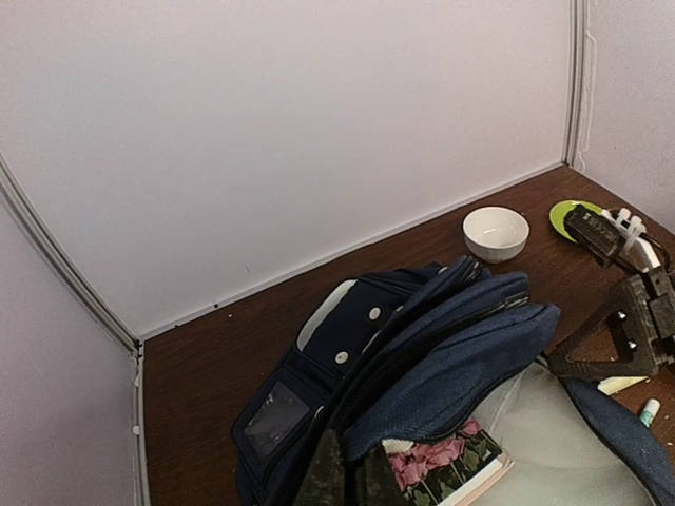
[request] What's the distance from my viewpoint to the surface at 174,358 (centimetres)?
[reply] 59.3 centimetres
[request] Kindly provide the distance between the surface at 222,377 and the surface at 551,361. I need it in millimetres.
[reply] 497 millimetres
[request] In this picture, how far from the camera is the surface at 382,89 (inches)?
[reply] 22.4 inches
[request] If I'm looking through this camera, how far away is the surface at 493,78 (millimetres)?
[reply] 629 millimetres
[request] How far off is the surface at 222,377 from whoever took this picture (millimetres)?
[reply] 546 millimetres
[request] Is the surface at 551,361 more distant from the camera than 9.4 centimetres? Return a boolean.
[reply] true
